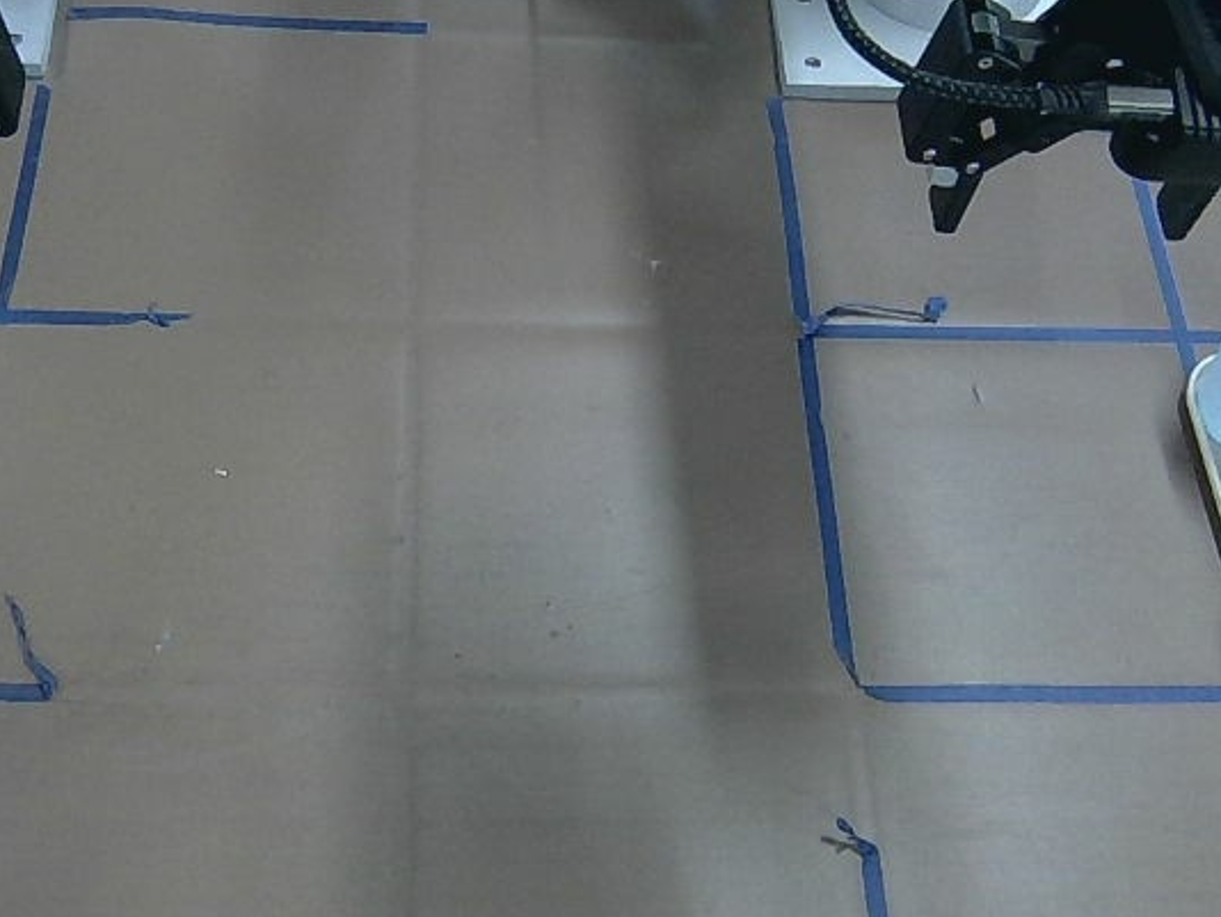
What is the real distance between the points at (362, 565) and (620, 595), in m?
0.145
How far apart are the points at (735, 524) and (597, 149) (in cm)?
28.3
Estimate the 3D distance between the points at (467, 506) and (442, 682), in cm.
10.7
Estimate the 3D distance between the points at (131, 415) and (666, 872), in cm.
40.4
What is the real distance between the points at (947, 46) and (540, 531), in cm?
42.1
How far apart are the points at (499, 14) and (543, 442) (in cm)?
33.8
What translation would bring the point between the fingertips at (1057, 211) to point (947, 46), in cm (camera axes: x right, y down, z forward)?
-6.3, -4.6, -7.5
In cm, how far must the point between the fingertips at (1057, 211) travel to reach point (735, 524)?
32.9
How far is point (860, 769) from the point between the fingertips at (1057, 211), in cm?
34.0
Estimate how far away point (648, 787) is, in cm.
83.3
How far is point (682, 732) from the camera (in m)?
0.850
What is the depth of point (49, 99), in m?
1.043
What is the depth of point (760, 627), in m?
0.883
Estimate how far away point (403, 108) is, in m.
1.056
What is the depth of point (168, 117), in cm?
104.3
